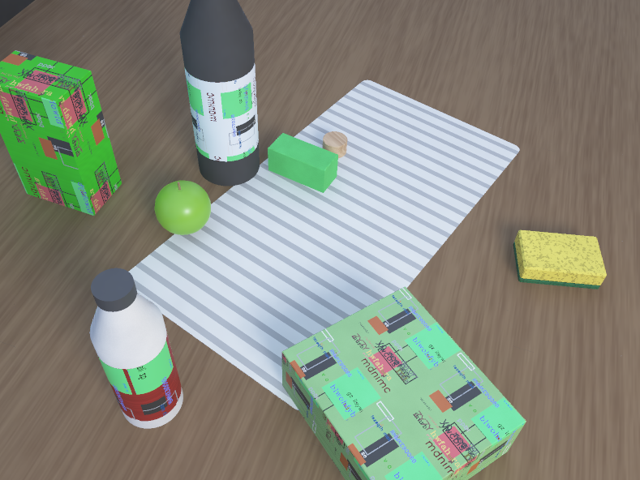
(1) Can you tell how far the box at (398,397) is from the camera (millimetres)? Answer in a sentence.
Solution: The depth is 529 mm.
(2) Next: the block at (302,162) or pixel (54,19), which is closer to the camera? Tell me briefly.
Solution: Closer: the block at (302,162)
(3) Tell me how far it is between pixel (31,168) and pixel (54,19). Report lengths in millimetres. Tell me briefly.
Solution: Close to 418 mm.
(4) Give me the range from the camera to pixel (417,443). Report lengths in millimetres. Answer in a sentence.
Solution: The depth is 503 mm.
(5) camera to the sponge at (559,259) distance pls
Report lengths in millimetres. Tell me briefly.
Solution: 684 mm or so.
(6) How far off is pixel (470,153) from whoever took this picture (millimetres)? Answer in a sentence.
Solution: The depth is 833 mm.
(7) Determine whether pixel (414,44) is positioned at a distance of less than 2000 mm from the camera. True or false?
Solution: true
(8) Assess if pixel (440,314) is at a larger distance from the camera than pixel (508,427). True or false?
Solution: true
